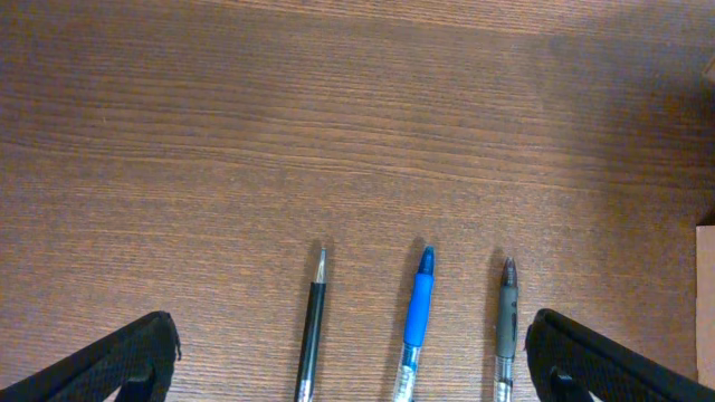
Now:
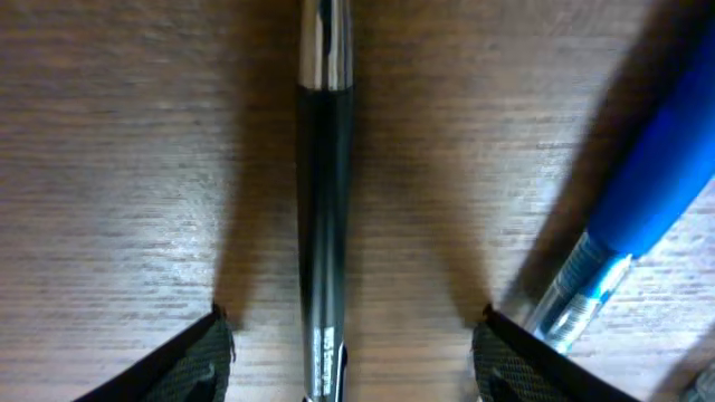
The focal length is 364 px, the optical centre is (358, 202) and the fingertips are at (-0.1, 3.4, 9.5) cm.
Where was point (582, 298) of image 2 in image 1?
[406, 368]
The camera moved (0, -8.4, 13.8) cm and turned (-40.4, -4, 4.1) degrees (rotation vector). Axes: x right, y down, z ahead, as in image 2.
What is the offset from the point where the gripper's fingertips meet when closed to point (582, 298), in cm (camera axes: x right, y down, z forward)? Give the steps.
Match in image 1: (406, 368)
Lens distortion: small
Corrected for the turn = (406, 368) rotated by (40.4, 4, -4.1) degrees = (432, 94)
Shift in y = 94 - 298 = -204 px
Pixels from centre = 94 - 202 = -108 px
Depth = (focal length * move down - pixels from centre * move ahead) / shift = (364 * (-8.4) - (-108) * 13.8) / (-204) = (-3057.6 - (-1490.4)) / (-204) = -1567.2 / (-204) = 7.7 cm
Right of the camera = (x - centre x) * depth / focal length = (582 - 358) * 7.7 / 364 = 4.7 cm
Down from the camera = (y - centre y) * depth / focal length = (298 - 202) * 7.7 / 364 = 2.0 cm
From the fingertips = (right, down, depth) - fingertips = (4.7, 2.0, 7.7) - (-0.1, 3.4, 9.5) = (4.8, -1.4, -1.8) cm
If I closed now, would that point be between the fingertips? no
